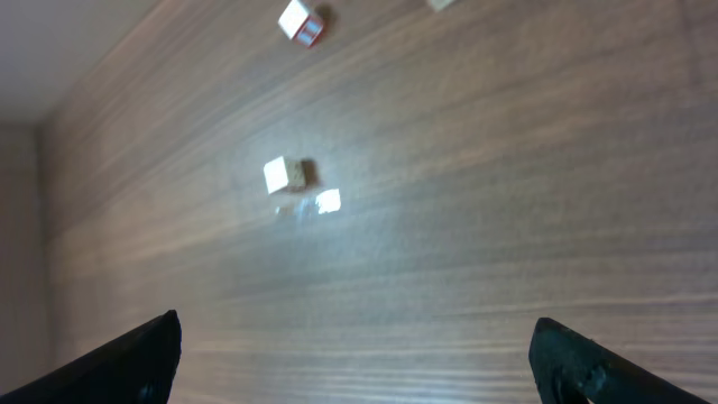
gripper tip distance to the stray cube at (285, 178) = 0.295 m
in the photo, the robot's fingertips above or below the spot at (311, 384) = above
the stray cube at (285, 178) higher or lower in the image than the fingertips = higher
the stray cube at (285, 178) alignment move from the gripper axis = 0.074 m left, 0.064 m down
